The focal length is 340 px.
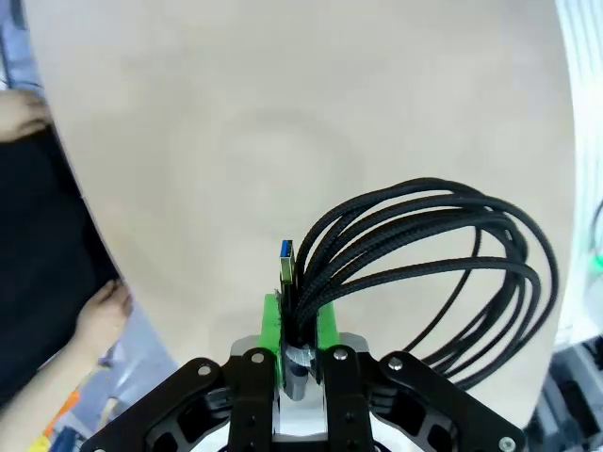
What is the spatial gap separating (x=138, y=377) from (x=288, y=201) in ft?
7.23

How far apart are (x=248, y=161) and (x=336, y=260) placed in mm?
238

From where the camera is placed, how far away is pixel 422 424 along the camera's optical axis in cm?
8.8

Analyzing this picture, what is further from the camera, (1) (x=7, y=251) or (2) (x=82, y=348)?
(2) (x=82, y=348)

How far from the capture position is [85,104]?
1.068ft

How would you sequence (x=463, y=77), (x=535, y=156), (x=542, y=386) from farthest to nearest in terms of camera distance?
(x=542, y=386) > (x=535, y=156) > (x=463, y=77)

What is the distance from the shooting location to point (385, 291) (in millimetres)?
394

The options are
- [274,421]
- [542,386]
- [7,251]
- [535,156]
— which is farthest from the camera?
[542,386]

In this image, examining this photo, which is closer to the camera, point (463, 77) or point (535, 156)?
point (463, 77)

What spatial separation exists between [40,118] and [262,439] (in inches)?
23.46

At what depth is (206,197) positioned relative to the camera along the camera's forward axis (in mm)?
364

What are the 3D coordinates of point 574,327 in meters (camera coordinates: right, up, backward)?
(0.603, -0.211, -0.560)

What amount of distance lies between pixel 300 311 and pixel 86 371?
527mm

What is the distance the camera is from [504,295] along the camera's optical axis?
15.3 centimetres

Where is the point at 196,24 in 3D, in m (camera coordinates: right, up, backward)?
(-0.102, 0.203, -0.280)

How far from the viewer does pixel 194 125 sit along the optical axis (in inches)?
12.94

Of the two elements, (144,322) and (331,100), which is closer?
(331,100)

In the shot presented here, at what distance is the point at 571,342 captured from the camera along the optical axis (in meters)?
0.57

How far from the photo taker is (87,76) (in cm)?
31.0

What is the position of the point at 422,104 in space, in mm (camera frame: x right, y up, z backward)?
(116, 122, -296)

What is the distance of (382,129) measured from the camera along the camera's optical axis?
1.024ft

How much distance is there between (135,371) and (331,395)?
2.35 meters

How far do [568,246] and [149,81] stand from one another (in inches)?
20.89
